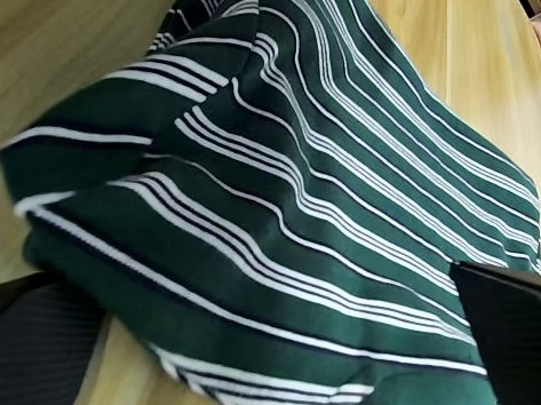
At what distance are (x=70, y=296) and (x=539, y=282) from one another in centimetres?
9.5

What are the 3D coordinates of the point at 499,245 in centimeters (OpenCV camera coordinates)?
(16.7, 3.1, 24.6)

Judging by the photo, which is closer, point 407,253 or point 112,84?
point 112,84

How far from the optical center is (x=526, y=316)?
6.3 centimetres

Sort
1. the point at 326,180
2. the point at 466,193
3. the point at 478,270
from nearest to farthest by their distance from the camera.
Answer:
the point at 478,270 < the point at 326,180 < the point at 466,193

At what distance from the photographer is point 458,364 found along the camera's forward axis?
0.515 feet

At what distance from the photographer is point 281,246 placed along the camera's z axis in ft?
0.41

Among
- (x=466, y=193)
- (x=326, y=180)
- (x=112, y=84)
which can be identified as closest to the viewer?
(x=112, y=84)

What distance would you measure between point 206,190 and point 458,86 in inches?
11.36

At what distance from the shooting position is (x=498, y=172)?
285 mm

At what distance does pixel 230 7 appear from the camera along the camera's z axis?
15.5 centimetres

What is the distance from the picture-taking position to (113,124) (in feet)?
0.35

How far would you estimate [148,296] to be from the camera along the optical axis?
0.316ft

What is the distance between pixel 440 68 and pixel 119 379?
1.065 ft

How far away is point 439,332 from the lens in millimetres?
163

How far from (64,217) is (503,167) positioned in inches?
12.77

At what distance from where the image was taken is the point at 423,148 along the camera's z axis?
0.756ft

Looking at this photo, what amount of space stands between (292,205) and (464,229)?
15.3 centimetres

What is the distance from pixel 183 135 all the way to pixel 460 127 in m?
0.24

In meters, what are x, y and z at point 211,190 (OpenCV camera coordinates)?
(-0.020, -0.004, 0.116)

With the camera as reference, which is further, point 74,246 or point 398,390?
point 398,390

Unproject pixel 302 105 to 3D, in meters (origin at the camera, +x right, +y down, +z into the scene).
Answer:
(0.015, -0.043, 0.162)

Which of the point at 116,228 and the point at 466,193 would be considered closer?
the point at 116,228
